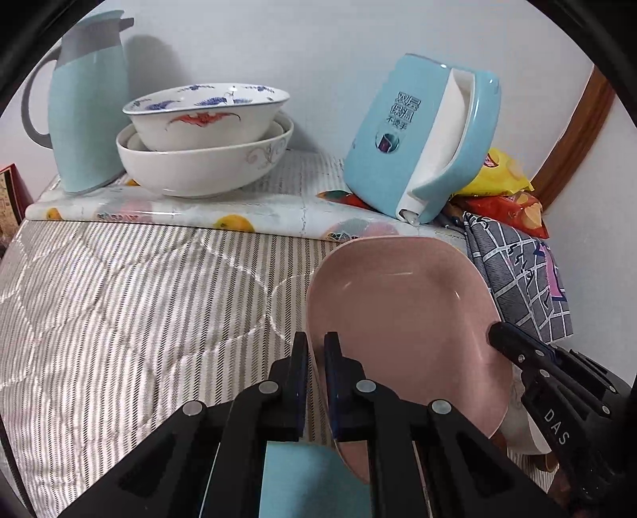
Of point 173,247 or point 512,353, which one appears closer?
point 512,353

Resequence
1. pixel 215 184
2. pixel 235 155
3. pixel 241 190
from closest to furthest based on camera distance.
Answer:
pixel 235 155
pixel 215 184
pixel 241 190

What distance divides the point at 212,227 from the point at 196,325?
9.4 cm

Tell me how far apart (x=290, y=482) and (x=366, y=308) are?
115mm

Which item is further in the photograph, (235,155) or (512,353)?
(235,155)

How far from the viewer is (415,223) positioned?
0.249 meters

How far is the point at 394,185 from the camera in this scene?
0.245 m

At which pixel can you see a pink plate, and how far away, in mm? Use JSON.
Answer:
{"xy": [402, 315], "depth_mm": 155}

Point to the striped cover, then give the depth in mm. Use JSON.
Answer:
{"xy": [120, 319], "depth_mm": 149}

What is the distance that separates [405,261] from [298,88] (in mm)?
287

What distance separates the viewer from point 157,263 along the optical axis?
18.4 centimetres

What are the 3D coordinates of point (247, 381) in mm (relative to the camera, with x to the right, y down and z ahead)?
(-46, 73, 155)

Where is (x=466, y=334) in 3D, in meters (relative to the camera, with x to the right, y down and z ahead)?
(0.114, 0.044, 0.155)

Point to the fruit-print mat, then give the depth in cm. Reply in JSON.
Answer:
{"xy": [179, 210], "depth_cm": 19.5}

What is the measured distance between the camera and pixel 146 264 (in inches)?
7.09

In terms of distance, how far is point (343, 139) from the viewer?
33.9 centimetres

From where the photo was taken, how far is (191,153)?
14.8 centimetres

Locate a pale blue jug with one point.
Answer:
(87, 103)

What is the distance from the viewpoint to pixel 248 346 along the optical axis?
17.0 centimetres

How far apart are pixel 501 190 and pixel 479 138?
217mm

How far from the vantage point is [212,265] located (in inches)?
7.81
